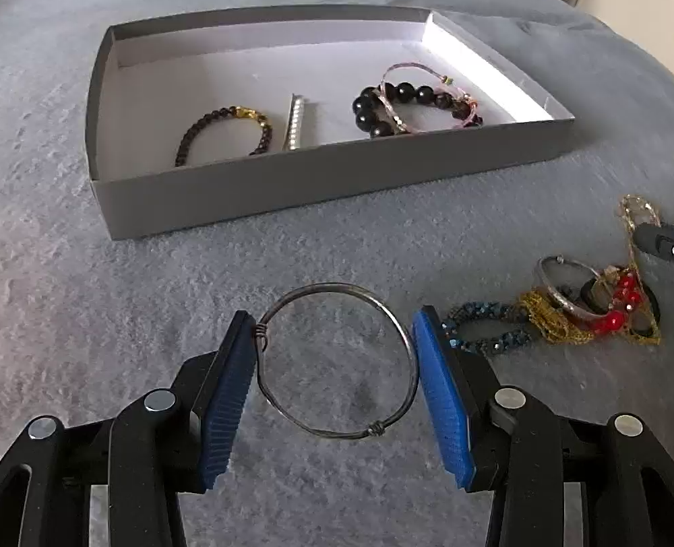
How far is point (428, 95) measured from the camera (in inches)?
10.48

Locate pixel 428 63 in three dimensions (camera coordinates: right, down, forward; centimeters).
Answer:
(8.1, -18.2, 32.4)

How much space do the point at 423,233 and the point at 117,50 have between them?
0.843ft

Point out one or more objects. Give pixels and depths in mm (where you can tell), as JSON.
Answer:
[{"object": "thin silver wire bangle", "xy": [331, 287]}, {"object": "grey tray", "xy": [338, 192], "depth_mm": 197}]

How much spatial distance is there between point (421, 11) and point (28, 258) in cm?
37.0

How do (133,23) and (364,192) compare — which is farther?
(133,23)

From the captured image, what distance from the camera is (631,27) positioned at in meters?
0.978

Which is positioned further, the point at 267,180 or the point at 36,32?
the point at 36,32

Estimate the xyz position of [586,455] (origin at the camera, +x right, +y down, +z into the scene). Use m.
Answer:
(0.048, 0.038, 0.066)

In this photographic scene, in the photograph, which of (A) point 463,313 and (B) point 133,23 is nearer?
(A) point 463,313

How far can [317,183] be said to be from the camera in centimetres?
18.7

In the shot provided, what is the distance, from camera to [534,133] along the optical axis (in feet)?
0.742

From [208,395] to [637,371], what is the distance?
19.2cm

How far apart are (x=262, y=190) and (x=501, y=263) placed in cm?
12.0

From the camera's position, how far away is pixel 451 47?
32.6cm

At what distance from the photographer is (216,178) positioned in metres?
0.160

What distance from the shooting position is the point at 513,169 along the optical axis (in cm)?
24.7

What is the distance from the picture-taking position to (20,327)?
0.134m
